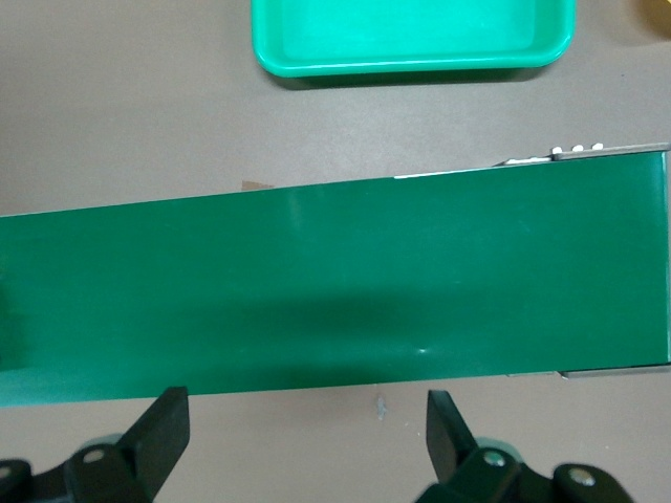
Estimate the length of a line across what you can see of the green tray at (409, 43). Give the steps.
Physical size ≈ 25.2 cm
Edge pixels: (252, 39), (571, 39)
Size in the image = 571 − 252 = 319 px
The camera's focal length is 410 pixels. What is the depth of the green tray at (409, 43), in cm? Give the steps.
Distance from the camera = focal length × physical size / size in the image = 410 × 25.2 / 319 = 32.4 cm
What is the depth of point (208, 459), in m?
0.389
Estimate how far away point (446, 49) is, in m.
0.340
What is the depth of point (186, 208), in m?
0.294
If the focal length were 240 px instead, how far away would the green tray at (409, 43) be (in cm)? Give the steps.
Distance from the camera = focal length × physical size / size in the image = 240 × 25.2 / 319 = 19.0 cm
